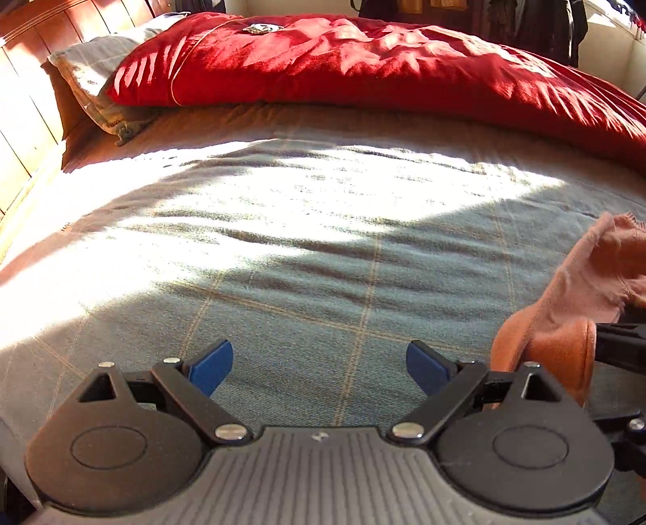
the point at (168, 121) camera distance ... 0.581 m
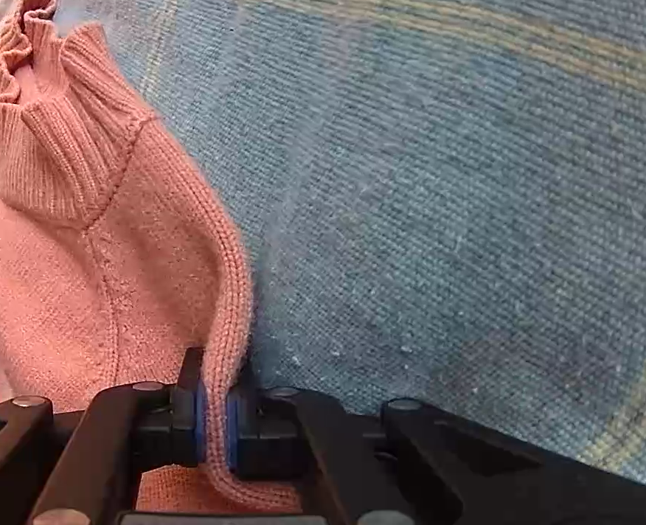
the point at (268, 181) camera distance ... 0.126 m
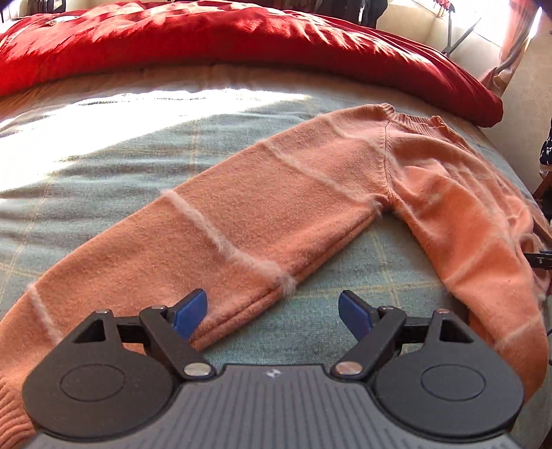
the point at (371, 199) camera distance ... 0.220 m
